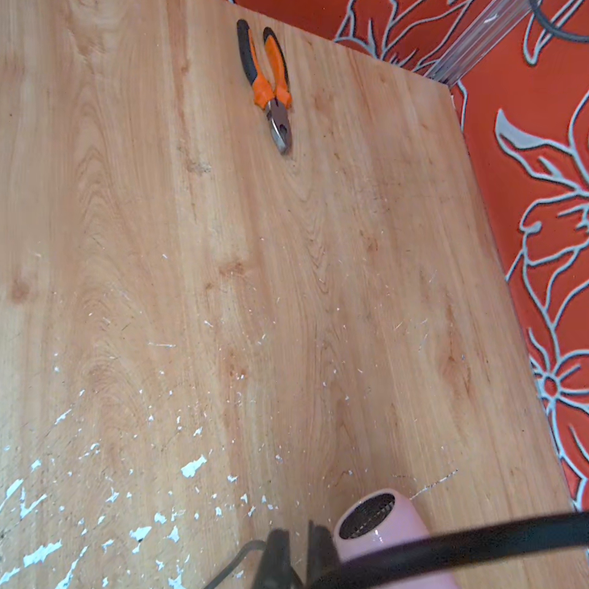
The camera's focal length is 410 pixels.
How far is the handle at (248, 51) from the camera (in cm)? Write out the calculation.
True size ≈ 10.9 cm
Opposite edges: (238, 21), (267, 105)
Apparent size = √((267 − 238)² + (105 − 21)²) = 89 px
Depth = focal length × true size / apparent size = 410 × 10.9 / 89 = 50.2 cm
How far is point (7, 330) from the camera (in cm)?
29.8
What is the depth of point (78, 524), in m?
0.285
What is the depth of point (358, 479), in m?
0.393
